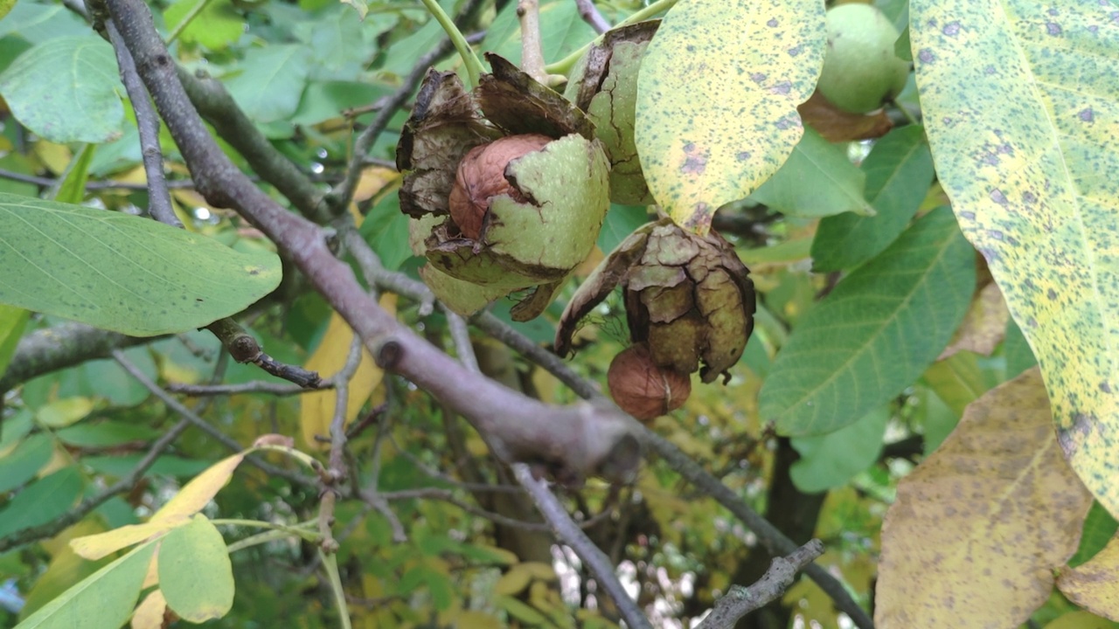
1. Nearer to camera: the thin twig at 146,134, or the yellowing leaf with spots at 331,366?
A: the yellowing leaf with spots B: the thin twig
B
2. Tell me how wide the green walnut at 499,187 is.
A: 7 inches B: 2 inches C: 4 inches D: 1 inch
B
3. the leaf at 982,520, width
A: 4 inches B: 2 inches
B
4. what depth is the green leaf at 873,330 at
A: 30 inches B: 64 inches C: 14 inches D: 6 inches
C
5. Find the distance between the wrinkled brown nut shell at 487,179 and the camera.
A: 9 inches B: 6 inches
A
